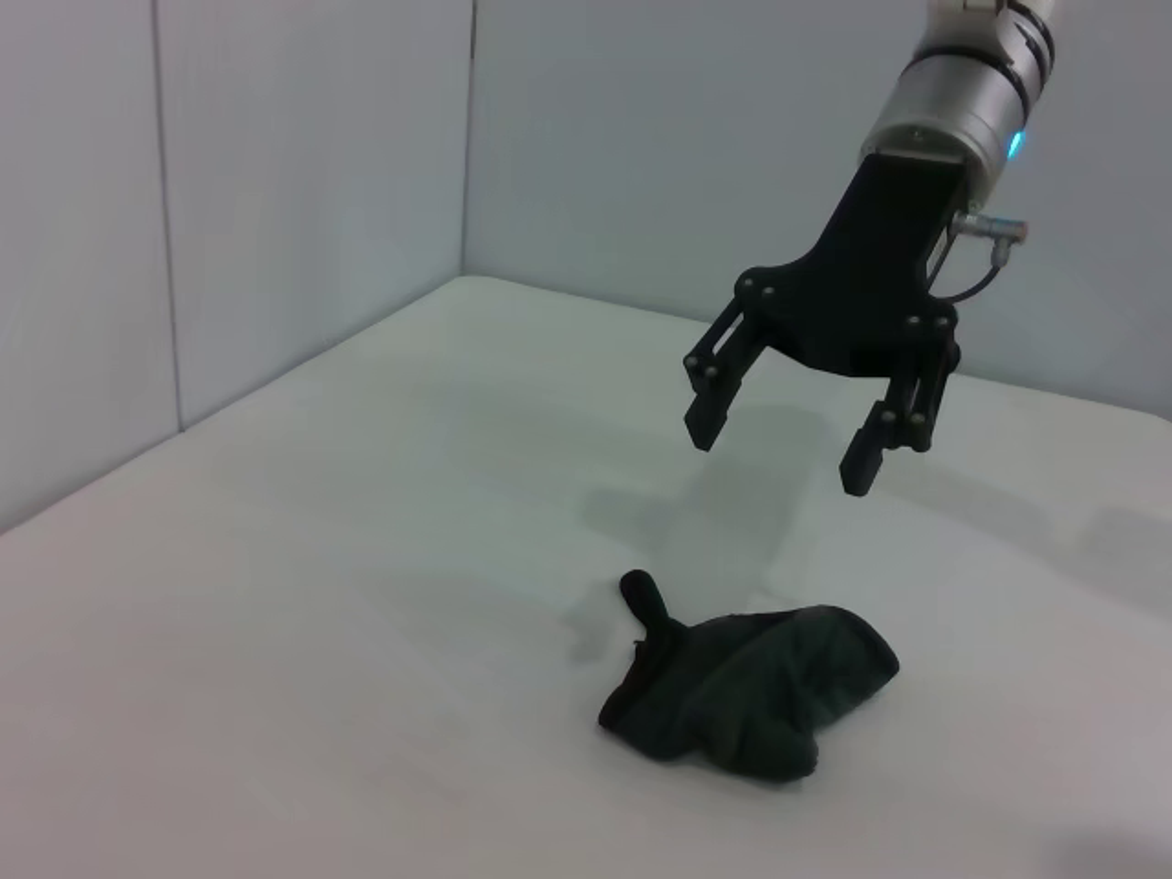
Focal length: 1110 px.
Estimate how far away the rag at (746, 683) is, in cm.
48.1
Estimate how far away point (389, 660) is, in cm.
49.3
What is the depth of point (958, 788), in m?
0.460
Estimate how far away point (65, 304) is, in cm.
55.4
